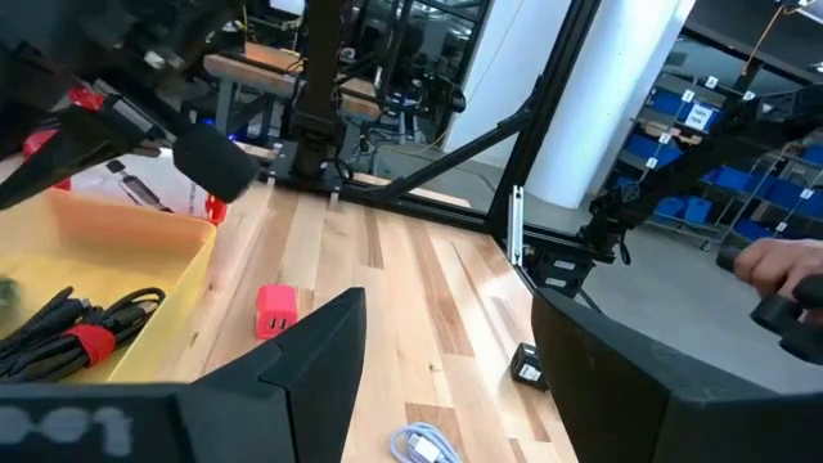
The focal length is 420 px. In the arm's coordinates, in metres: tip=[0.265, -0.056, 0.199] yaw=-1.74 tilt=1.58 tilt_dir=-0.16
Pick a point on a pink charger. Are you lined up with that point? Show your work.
Pink charger: pixel (275, 295)
Going straight down, the gripper lands: below the picture
Error right in the picture ≈ -0.096 m
Error up in the picture ≈ 0.248 m
Picture right, in the arm's axes = (cos(yaw), sin(yaw)) = (cos(-1.74), sin(-1.74)) = (-0.168, -0.986)
Picture up, in the arm's axes = (-sin(yaw), cos(yaw)) = (0.986, -0.168)
Move = error right × picture right + error up × picture up = -0.096 × (-0.168, -0.986) + 0.248 × (0.986, -0.168) = (0.261, 0.053) m
Goal = tip + move = (0.265, -0.056) + (0.261, 0.053) = (0.526, -0.003) m
Distance to move = √(0.261² + 0.053²) = 0.266 m
Lined up (within 0.02 m)? 0.266 ≥ 0.02, so no
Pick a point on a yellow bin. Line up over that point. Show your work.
Yellow bin: pixel (93, 245)
Going straight down, the gripper lands: below the picture
Error right in the picture ≈ -0.277 m
Error up in the picture ≈ 0.268 m
Picture right, in the arm's axes = (cos(yaw), sin(yaw)) = (cos(-1.74), sin(-1.74)) = (-0.168, -0.986)
Picture up, in the arm's axes = (-sin(yaw), cos(yaw)) = (0.986, -0.168)
Move = error right × picture right + error up × picture up = -0.277 × (-0.168, -0.986) + 0.268 × (0.986, -0.168) = (0.311, 0.228) m
Goal = tip + move = (0.265, -0.056) + (0.311, 0.228) = (0.576, 0.172) m
Distance to move = √(0.311² + 0.228²) = 0.386 m
Lined up before the move (within 0.02 m)? 0.386 ≥ 0.02, so no
